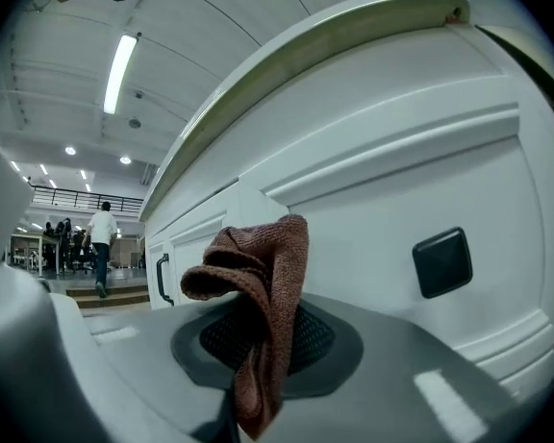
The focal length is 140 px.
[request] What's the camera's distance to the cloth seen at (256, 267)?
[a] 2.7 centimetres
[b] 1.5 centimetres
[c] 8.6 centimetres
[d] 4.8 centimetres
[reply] c
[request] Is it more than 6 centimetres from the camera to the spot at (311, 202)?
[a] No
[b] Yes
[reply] b
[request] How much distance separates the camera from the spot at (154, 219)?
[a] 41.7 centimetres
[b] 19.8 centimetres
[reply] a
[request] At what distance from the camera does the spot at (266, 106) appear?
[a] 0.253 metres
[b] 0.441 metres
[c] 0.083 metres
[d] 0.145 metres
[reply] d
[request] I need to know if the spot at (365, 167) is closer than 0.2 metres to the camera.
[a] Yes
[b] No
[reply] a
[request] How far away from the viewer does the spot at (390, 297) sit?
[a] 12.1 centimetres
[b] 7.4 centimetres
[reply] b
